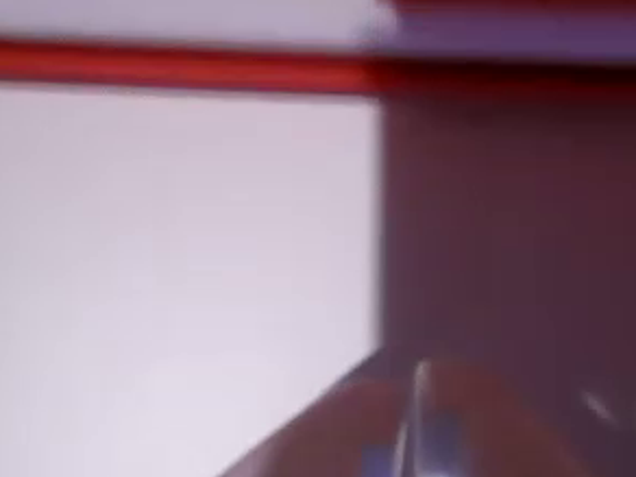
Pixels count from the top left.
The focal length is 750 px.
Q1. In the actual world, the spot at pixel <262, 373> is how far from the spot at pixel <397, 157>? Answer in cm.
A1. About 3.1 centimetres.

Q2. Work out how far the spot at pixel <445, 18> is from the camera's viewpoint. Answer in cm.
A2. About 8.3 centimetres.

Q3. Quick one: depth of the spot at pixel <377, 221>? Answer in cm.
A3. About 9.2 centimetres.

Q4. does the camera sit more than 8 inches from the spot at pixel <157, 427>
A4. No.

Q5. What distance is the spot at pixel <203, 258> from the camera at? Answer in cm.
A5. About 9.2 centimetres.

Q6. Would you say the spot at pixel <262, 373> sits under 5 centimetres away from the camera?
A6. No.

